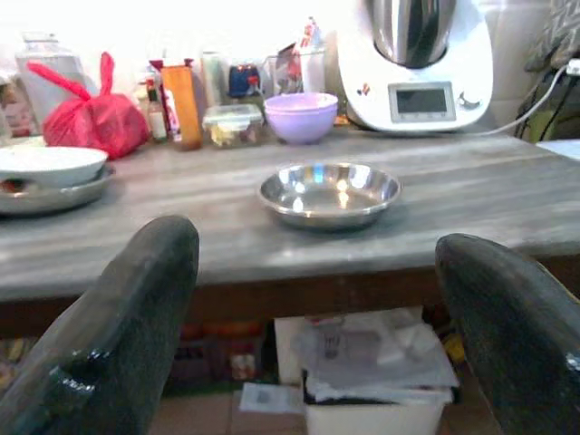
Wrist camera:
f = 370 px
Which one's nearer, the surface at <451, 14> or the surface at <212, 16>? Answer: the surface at <451, 14>
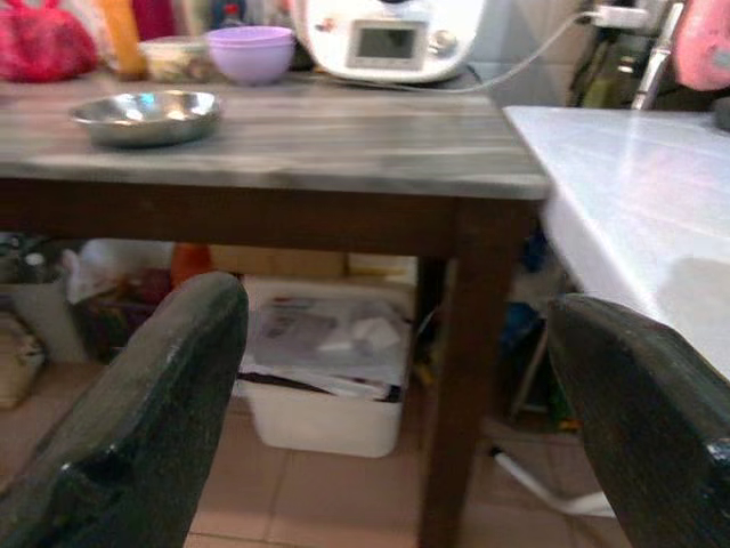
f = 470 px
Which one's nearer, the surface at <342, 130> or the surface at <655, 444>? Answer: the surface at <655, 444>
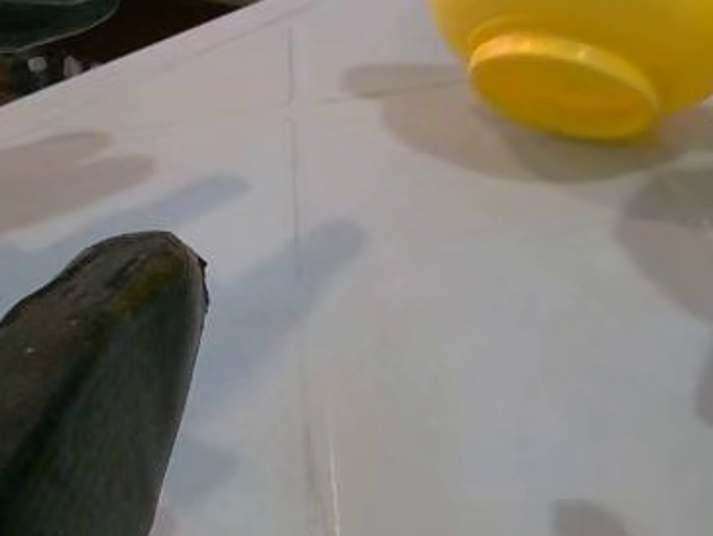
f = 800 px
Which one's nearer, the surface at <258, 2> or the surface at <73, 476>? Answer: the surface at <73, 476>
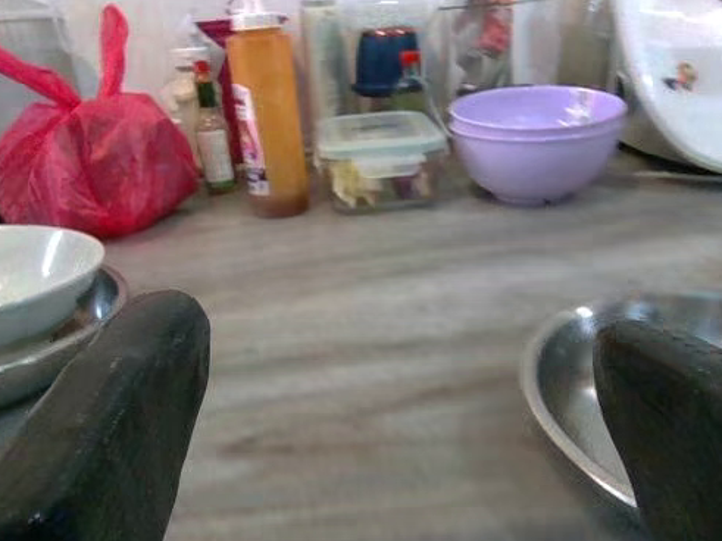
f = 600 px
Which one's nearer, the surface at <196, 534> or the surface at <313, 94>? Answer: the surface at <196, 534>
